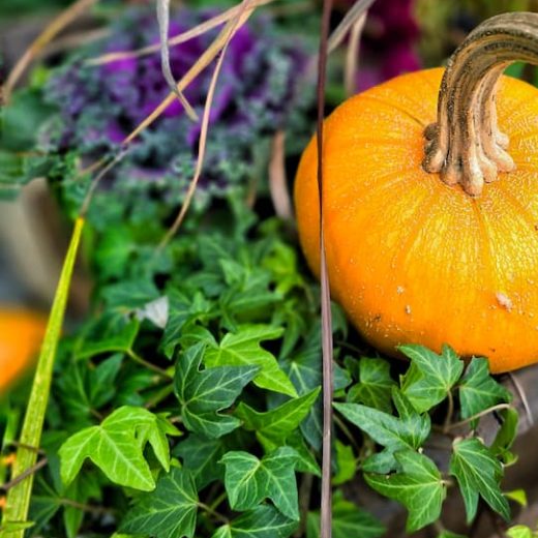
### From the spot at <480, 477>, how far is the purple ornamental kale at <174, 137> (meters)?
0.282 meters

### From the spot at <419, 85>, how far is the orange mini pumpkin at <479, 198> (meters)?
0.077 meters

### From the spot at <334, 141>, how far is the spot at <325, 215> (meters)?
0.039 meters

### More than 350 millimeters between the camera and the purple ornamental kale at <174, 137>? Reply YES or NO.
YES

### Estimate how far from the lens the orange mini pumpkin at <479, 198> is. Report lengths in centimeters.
52.3 centimeters

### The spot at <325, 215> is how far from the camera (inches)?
21.1 inches

